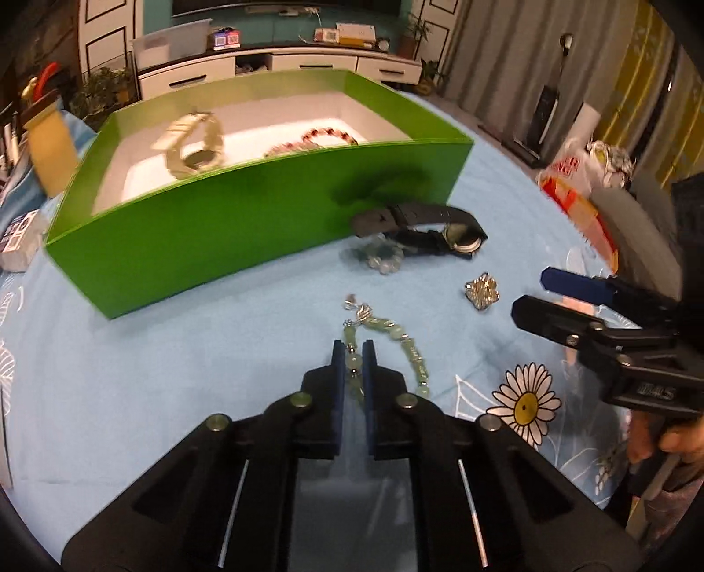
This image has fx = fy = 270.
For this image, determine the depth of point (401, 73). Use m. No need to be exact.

Around 1.63 m.

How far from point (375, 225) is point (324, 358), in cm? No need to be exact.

Around 8 cm.

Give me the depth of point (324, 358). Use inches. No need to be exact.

Around 5 in.

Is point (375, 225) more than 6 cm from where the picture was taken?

Yes.

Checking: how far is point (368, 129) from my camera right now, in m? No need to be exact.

Around 0.27 m.

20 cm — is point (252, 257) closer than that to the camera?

Yes.

